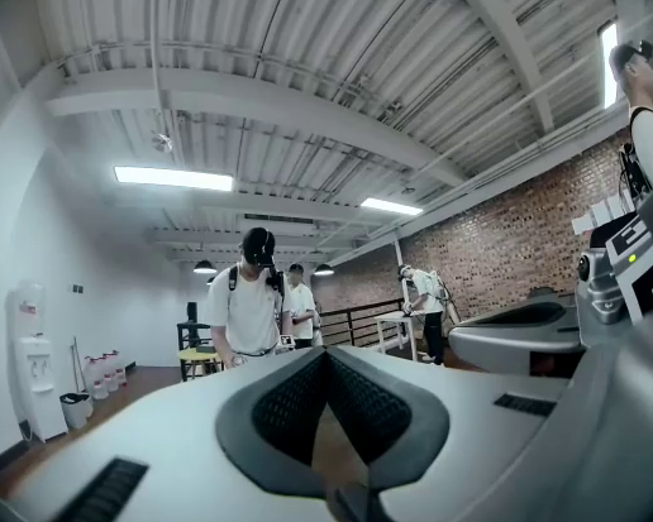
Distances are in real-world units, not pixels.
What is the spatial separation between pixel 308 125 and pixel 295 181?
1.405 m

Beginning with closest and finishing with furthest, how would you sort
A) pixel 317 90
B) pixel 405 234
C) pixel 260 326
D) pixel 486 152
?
pixel 260 326 → pixel 317 90 → pixel 486 152 → pixel 405 234

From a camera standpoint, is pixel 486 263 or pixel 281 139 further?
pixel 486 263

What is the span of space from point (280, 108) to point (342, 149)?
116.4cm

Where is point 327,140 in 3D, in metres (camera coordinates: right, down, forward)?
(0.008, -1.429, 2.008)

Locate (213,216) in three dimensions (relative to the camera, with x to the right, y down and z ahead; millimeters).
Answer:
(-2336, -880, 3514)

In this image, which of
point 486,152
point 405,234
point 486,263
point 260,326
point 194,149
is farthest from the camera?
point 405,234

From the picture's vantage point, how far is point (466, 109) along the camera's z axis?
1.517 m

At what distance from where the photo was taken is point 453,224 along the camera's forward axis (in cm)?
326.4

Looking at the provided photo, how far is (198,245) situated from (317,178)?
144.62 inches

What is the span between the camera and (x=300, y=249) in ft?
16.975

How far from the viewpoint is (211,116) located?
1411 mm

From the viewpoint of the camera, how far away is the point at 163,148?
43.66 inches

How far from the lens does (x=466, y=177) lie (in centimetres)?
272.1

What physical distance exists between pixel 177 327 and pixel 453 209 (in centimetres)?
509.0

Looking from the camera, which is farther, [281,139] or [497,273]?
[497,273]

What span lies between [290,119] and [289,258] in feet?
14.235

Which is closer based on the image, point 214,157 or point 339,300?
point 214,157

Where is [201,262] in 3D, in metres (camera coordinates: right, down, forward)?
(-2.658, 0.067, 3.659)

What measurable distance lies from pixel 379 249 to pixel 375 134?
144.69 inches

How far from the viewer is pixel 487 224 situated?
8.860ft

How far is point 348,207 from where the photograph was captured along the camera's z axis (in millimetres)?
3809

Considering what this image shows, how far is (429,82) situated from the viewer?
1261 mm
